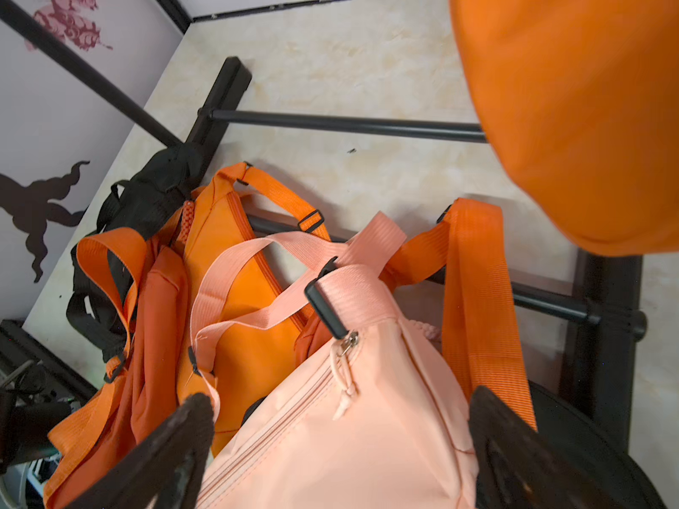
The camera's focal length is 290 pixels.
closer to viewer the spot at pixel column 381, row 186 vs the spot at pixel column 216, row 428:
the spot at pixel column 216, row 428
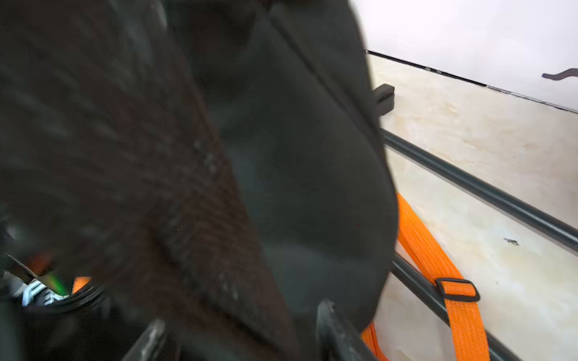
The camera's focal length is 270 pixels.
closer to viewer the spot at pixel column 562, row 119 vs the spot at pixel column 450, row 277:
the spot at pixel column 450, row 277
